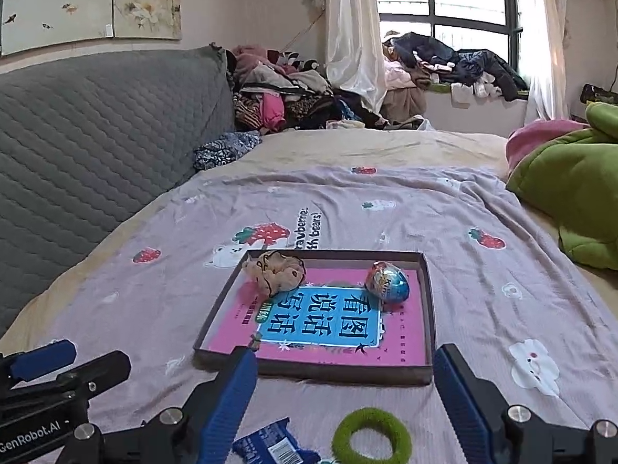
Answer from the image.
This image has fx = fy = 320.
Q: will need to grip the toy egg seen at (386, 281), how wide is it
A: The toy egg seen at (386, 281) is approximately 6.6 cm in width.
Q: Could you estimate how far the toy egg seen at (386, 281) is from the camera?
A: Seen from the camera, the toy egg seen at (386, 281) lies at a depth of 44.1 cm.
